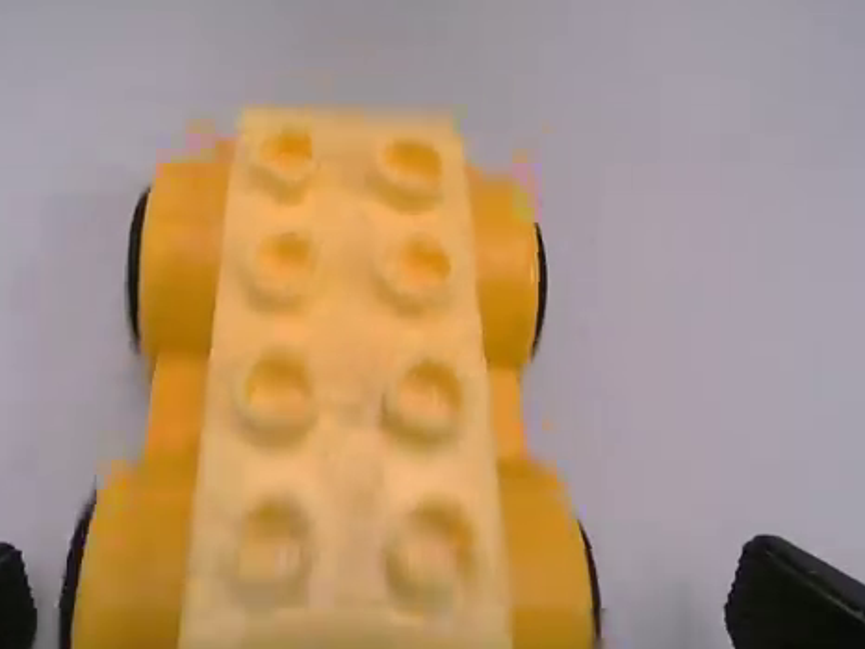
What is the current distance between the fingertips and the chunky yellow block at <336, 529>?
Approximately 2.6 cm

